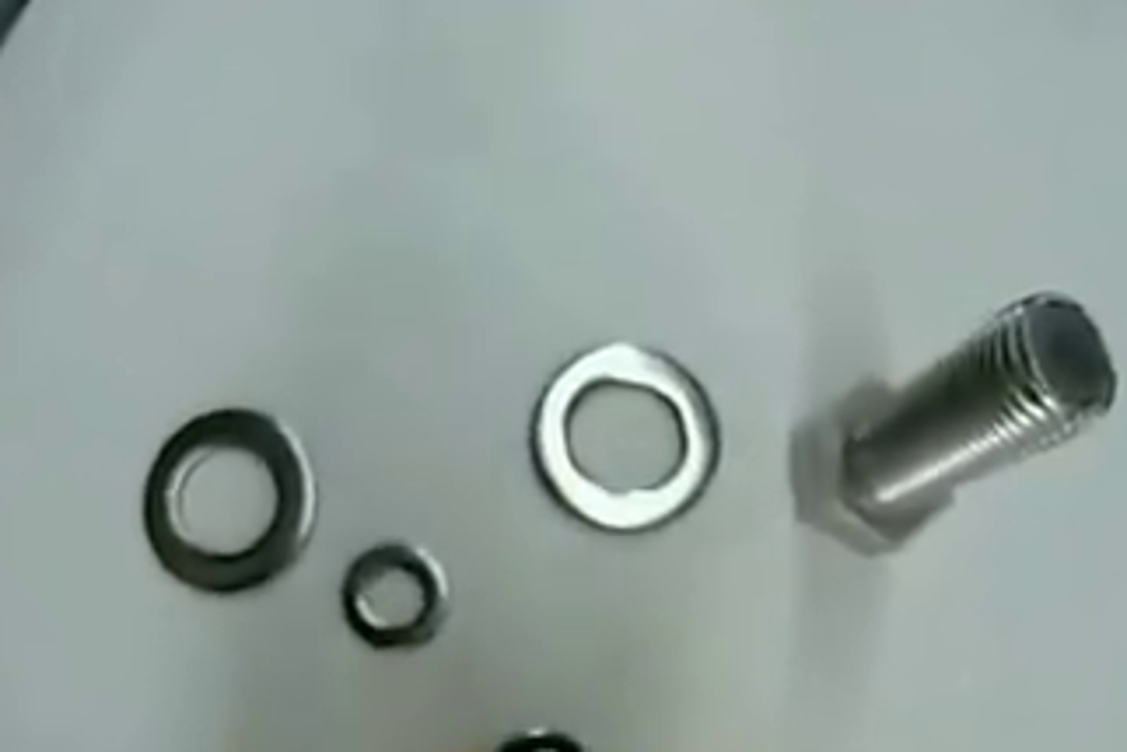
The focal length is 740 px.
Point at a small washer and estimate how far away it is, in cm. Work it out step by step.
Pixel: (393, 557)
Endpoints: (344, 596), (446, 596)
Size in pixels = 446 - 344 = 102 px
Actual size ≈ 1.8 cm
Depth = focal length · actual size / size in pixels = 740 · 1.8 / 102 = 13.1 cm
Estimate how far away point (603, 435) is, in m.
0.14
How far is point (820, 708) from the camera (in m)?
0.12
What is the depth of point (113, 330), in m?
0.14
